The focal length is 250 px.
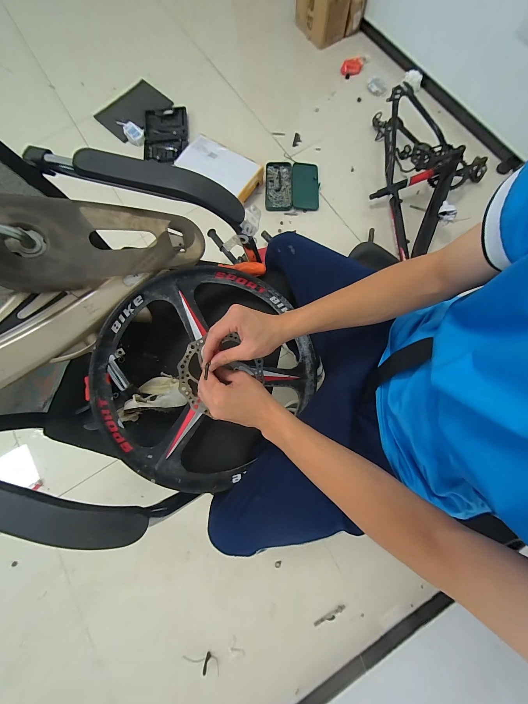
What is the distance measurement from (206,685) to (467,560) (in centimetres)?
104.9

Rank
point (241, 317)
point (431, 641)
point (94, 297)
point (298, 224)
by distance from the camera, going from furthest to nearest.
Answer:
1. point (298, 224)
2. point (431, 641)
3. point (94, 297)
4. point (241, 317)

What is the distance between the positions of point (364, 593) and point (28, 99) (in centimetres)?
271.1

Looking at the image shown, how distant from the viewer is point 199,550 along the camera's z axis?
87.2 centimetres

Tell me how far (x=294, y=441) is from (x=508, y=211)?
1.065ft

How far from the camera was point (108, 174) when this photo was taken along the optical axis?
0.388 m

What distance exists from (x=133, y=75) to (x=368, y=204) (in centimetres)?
132.9

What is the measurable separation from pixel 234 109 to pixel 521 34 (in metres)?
1.159

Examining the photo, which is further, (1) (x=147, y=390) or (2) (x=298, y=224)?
(2) (x=298, y=224)

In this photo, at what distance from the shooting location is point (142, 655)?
2.575 feet

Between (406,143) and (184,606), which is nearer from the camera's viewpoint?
(184,606)

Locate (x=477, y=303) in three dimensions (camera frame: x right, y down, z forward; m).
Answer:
(0.247, -0.057, 0.289)

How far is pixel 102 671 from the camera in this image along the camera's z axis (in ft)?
2.606

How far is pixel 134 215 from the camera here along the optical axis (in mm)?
448

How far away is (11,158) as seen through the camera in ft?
1.270

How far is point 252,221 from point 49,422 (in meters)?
0.602

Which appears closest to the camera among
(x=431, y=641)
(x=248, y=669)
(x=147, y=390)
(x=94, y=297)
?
(x=94, y=297)

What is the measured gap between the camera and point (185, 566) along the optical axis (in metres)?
0.851

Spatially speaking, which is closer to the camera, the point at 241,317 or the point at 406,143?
the point at 241,317

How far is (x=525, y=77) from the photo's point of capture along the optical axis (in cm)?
106.3

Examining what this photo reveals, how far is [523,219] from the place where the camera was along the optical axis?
219mm

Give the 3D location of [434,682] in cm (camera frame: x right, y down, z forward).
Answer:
(42.0, 81.4, 61.2)

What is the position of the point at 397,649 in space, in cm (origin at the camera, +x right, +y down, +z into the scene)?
(37.3, 83.1, 69.5)
